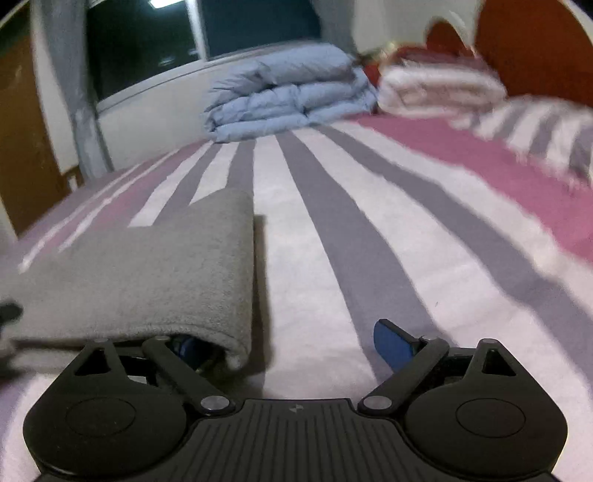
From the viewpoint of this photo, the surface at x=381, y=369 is 10.4 centimetres away.
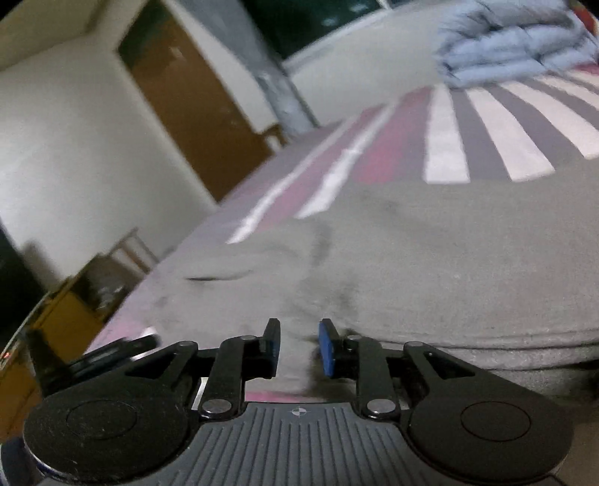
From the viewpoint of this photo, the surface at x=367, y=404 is 5.7 centimetres away.
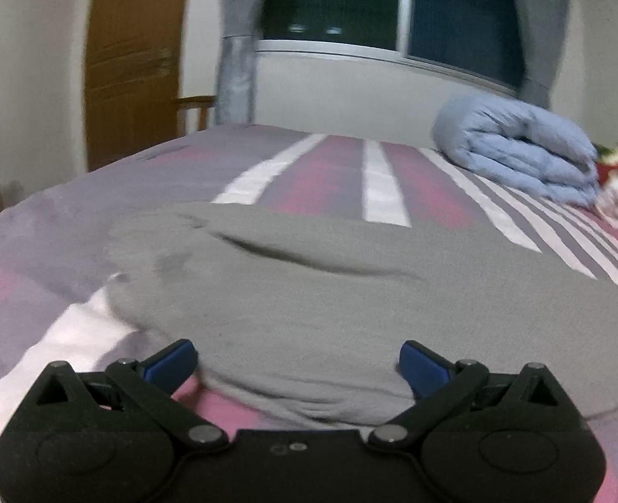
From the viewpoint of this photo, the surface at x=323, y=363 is 16.1 centimetres away.
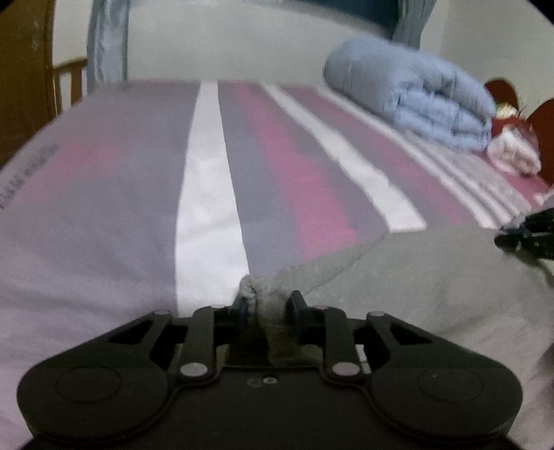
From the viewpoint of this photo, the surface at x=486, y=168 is 55.6 centimetres away.
